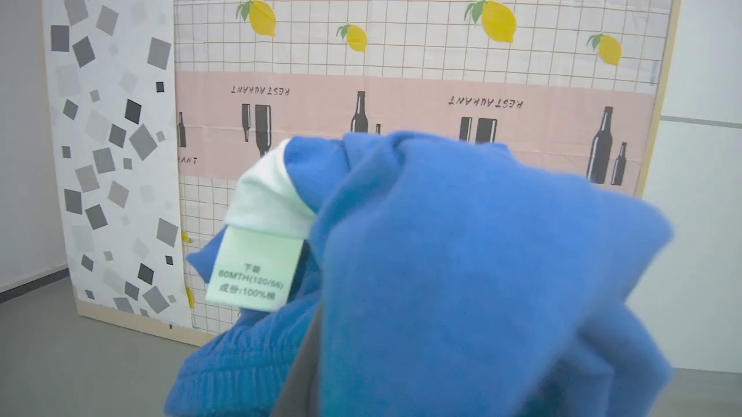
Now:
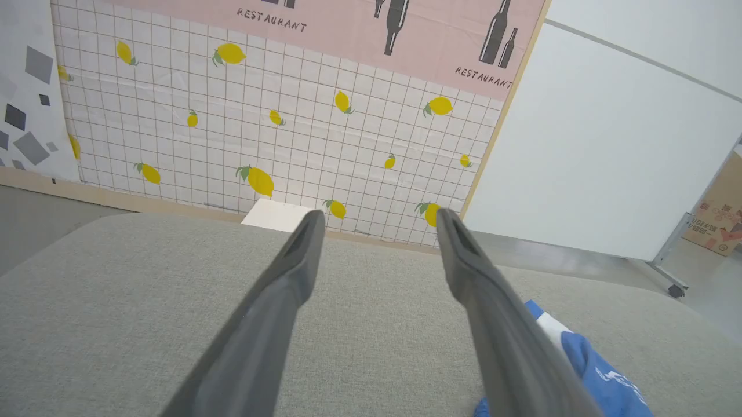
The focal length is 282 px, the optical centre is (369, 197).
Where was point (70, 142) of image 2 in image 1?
[186, 295]
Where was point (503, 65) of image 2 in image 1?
[617, 182]
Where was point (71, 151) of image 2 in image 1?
[187, 302]
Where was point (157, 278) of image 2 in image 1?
out of view
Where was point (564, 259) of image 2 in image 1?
out of view
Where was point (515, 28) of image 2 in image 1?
[623, 142]
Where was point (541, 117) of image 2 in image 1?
[674, 220]
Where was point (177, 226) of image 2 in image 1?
out of view
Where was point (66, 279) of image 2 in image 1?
out of view
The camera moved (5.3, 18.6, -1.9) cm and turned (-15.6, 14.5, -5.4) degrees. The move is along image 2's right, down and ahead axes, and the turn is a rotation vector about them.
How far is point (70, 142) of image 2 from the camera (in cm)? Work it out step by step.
Match in image 1: (186, 295)
Lens distortion: too large to triangulate
Depth: about 81.9 cm
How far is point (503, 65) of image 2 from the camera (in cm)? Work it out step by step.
Match in image 1: (617, 182)
Lens distortion: too large to triangulate
Depth: about 78.1 cm
